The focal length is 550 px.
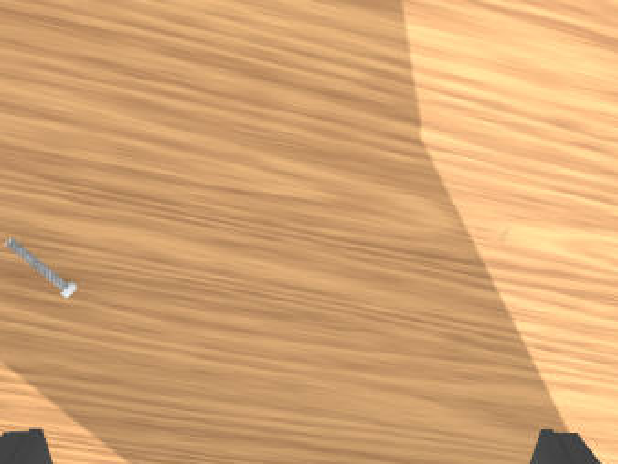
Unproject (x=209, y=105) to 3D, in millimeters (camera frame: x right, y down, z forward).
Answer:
(-25, -32, 141)

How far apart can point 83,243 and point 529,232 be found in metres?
0.129

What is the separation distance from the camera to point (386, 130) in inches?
5.71

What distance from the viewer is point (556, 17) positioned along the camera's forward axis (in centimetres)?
13.2

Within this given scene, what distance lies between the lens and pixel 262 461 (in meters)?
0.210

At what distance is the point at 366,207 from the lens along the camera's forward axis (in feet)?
0.512

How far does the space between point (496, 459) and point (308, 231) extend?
125 millimetres

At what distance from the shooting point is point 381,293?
0.561 feet

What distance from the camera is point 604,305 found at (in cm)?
17.5

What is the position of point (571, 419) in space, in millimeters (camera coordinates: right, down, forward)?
(96, 68, 201)

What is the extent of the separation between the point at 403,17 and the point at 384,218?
0.053m

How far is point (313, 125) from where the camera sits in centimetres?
14.4

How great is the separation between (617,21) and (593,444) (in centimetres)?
15.5

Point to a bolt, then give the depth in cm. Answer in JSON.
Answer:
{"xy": [42, 269], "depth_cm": 16.1}

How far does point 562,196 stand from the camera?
0.155m
